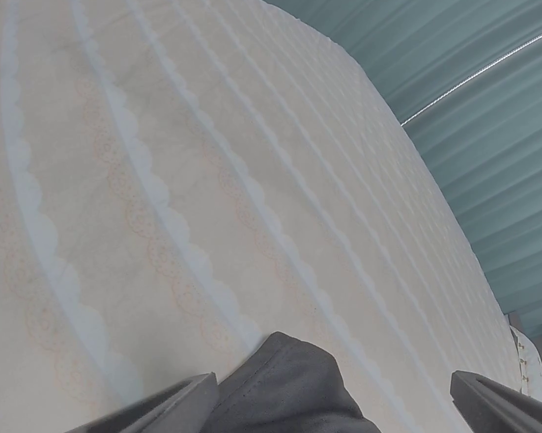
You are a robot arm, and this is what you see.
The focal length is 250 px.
<question>what is distance between the point at [322, 394] and the point at [449, 110]
[mm] Answer in JSON.</question>
<answer>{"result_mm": 1438}</answer>
<question>Which is closer to the camera if you compare the point at [396, 80] and the point at [520, 128]? Answer in JSON.</question>
<answer>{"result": "point at [520, 128]"}</answer>
<question>Camera-to-point at [322, 394] range in mm? Answer in JSON.</question>
<answer>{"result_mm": 136}</answer>
<question>What's the distance to the point at [356, 176] from the camera position in mm? Answer in JSON.</question>
<answer>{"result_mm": 384}</answer>
<question>Depth to the point at [461, 338], please. [mm] Answer in JSON.</question>
<answer>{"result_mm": 372}</answer>
<question>Estimate how far from the lens the point at [449, 110] is. [mm] Answer in JSON.</question>
<answer>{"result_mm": 1066}</answer>
<question>From where this photo was taken, how far away is the point at [404, 429] in mm? Answer in JSON.</question>
<answer>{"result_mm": 181}</answer>
